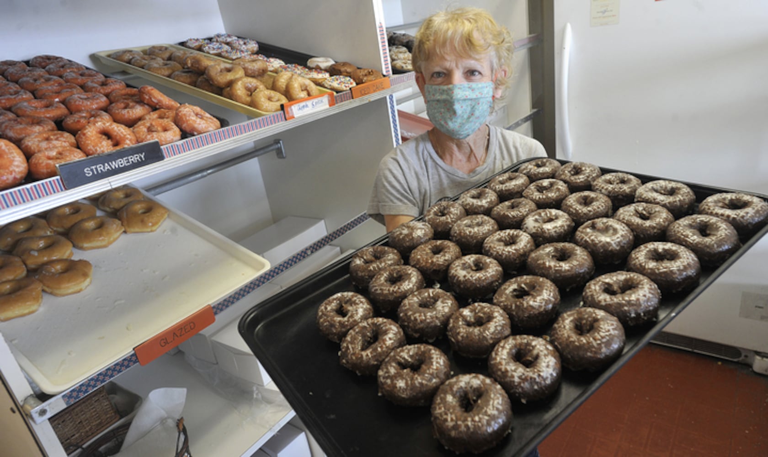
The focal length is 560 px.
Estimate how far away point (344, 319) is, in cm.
69.3
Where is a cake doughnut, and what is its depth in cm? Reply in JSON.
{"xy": [623, 296], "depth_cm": 64.3}
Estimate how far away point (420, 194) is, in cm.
102.3
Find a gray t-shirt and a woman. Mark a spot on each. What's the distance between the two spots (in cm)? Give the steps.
Gray t-shirt: pixel (437, 178), depth ≈ 101.1 cm
Woman: pixel (456, 117), depth ≈ 93.3 cm
Difference in the image plane ≈ 9.8 cm
Depth difference = 101.1 - 93.3 = 7.8 cm
Distance = √(difference in the image plane² + depth difference²) = √(9.8² + 7.8²) = 12.5 cm
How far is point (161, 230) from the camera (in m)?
1.005
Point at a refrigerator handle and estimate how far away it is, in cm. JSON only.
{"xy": [564, 94], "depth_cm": 144.2}
